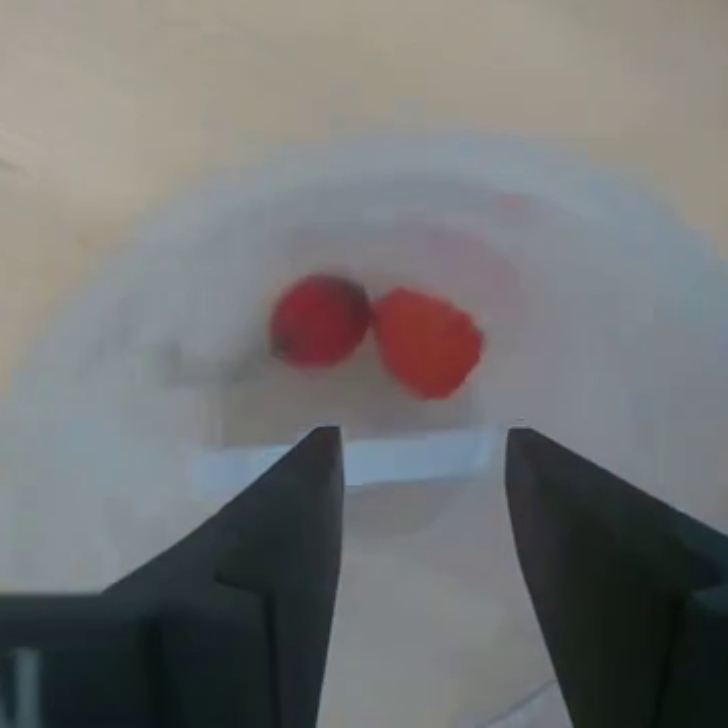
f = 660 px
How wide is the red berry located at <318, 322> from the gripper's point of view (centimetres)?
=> I'd say 2.3 cm.
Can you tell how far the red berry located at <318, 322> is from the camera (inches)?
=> Looks like 6.1 in.
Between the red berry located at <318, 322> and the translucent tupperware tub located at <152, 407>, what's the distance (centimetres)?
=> I get 4.4 cm.
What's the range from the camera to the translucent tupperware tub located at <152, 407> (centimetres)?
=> About 15.4 cm.
